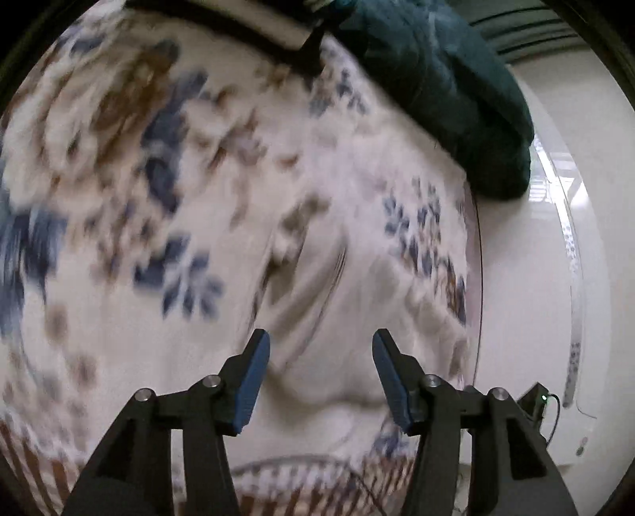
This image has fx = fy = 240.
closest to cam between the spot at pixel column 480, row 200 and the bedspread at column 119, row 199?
the bedspread at column 119, row 199
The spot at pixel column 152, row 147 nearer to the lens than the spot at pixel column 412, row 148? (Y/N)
Y
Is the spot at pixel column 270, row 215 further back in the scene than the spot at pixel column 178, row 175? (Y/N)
Y
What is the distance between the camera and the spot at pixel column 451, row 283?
about 42.5 centimetres
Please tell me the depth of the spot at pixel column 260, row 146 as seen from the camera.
about 21.7 centimetres
